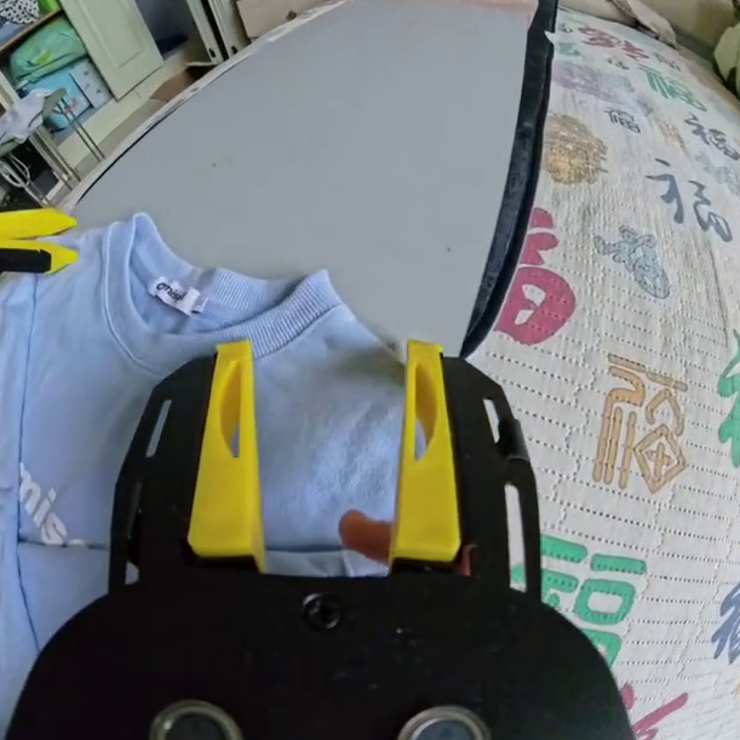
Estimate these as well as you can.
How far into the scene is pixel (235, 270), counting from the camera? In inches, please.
8.5
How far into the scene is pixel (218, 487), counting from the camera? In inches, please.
2.7
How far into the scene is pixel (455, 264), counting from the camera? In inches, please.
8.4
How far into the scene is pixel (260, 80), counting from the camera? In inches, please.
14.9
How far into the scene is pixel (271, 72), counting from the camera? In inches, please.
15.3
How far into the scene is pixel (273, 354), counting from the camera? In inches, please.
7.2
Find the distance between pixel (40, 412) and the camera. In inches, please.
7.3
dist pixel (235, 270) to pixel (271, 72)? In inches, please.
17.0
